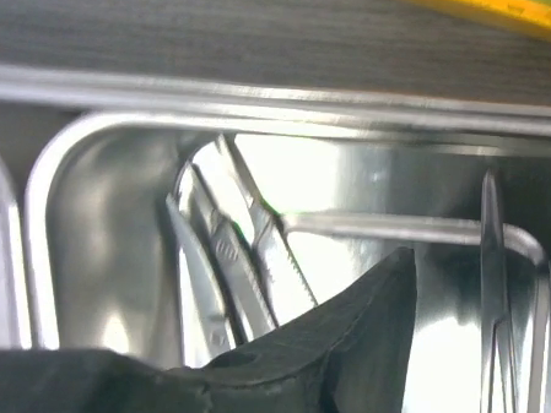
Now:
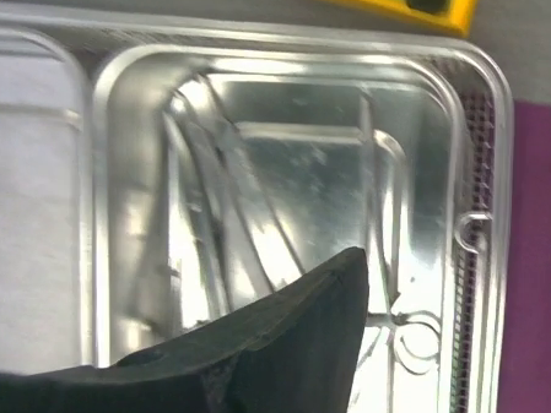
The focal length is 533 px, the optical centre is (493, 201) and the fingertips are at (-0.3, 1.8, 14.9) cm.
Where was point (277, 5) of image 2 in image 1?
[340, 11]
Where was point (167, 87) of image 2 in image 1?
[166, 161]
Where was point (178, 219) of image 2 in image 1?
[197, 342]
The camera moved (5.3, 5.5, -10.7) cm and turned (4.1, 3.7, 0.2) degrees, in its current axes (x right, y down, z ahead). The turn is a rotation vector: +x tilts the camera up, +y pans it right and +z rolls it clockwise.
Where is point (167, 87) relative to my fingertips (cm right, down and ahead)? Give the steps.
Same point in image 1: (166, 161)
Lens distortion: small
Corrected for the turn = (166, 161) rotated by (-4.1, -3.7, -0.2) degrees = (118, 200)
Shift in y = 200 - 87 = 113 px
Pixels from centre = 200 - 201 = -1 px
Depth = (focal length × move down - pixels from centre × move ahead) / shift = (533 × 5.5 - (-1) × (-10.7)) / 113 = (2931.5 - 10.7) / 113 = 2920.8 / 113 = 25.8 cm
Right of the camera ≈ -16.0 cm
Down from the camera ≈ -5.6 cm
Offset = (right, down, depth) - fingertips = (-16.0, -5.6, 25.8) - (-0.3, 1.8, 14.9) = (-15.7, -7.4, 10.9) cm
Would closing now pinch that exact spot? no
